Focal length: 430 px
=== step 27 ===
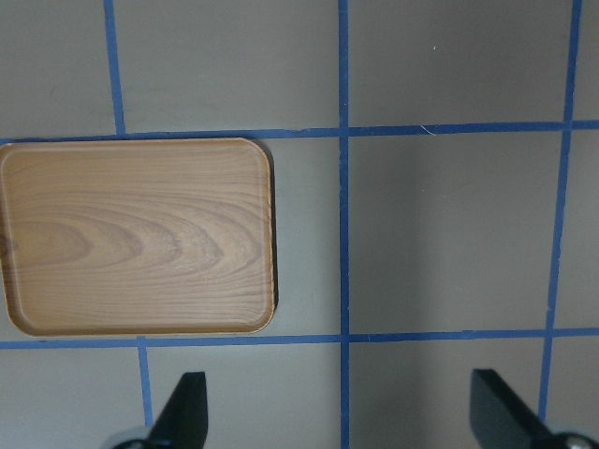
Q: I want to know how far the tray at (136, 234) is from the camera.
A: Its depth is about 49.2 cm.
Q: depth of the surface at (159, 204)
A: Depth: 48.6 cm.
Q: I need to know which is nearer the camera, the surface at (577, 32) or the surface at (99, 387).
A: Closer: the surface at (577, 32)
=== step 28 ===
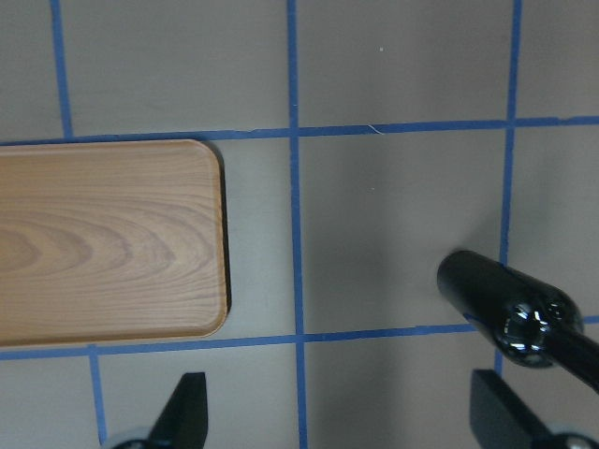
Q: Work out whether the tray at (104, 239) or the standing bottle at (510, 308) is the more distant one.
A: The more distant is the tray.
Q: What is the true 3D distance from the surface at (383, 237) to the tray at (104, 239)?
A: Roughly 31.5 cm in a straight line.
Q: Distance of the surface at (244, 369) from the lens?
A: About 51.7 cm.
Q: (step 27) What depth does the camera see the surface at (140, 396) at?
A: About 53.0 cm.
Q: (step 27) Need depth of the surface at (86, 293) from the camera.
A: Maybe 50.5 cm.
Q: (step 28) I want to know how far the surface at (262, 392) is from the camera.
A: Depth: 52.3 cm.
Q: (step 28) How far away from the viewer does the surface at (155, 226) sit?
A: Roughly 48.5 cm from the viewpoint.
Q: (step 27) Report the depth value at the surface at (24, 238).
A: 49.2 cm, roughly.
